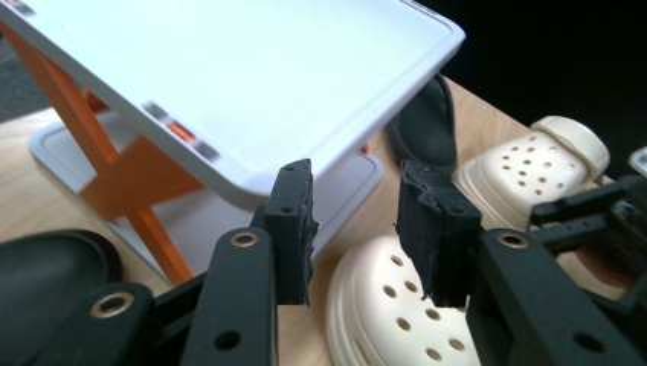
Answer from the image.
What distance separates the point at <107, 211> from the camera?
approx. 23.3 centimetres
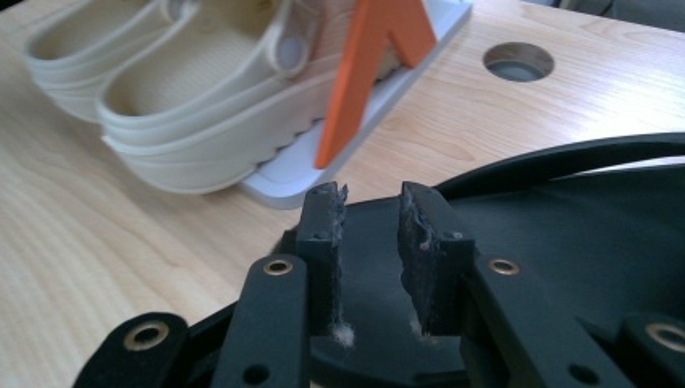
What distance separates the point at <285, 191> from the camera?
approx. 19.8 centimetres
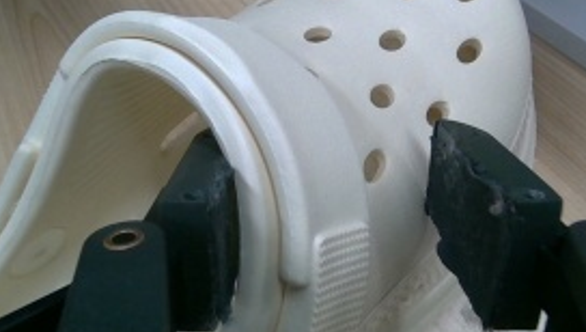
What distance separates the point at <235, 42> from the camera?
approx. 8.3 centimetres
